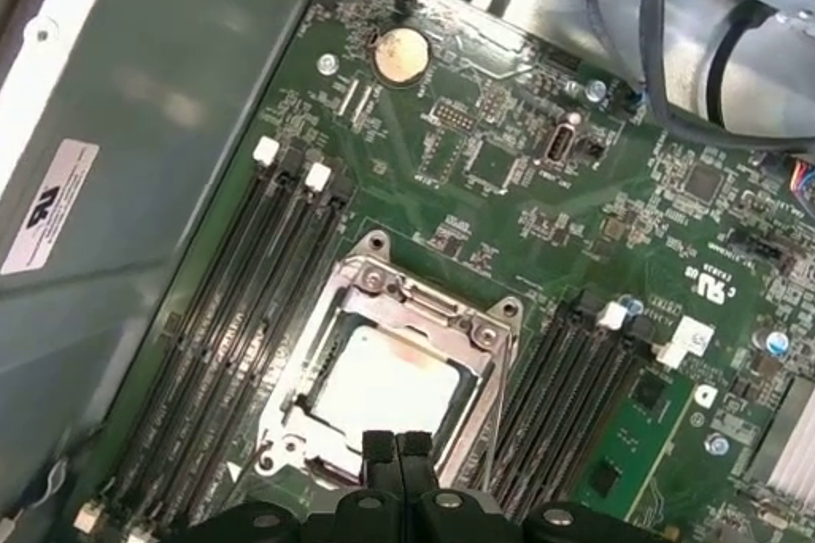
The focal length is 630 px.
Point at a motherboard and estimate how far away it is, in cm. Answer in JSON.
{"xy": [453, 242], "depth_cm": 23.6}
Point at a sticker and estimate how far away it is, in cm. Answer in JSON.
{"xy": [48, 213], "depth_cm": 12.9}
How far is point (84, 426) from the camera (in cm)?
23.6
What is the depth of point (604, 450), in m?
0.22
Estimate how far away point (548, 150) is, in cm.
22.3
